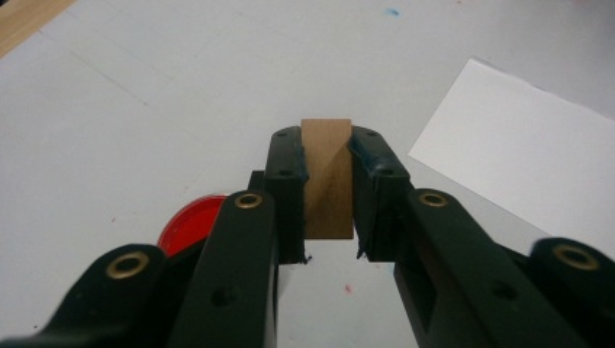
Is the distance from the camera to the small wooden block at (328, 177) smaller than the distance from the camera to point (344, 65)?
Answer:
yes
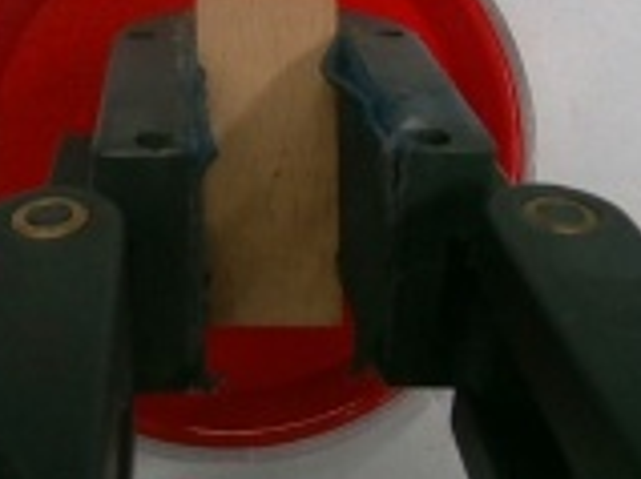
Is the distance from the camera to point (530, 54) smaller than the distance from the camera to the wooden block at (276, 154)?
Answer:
no
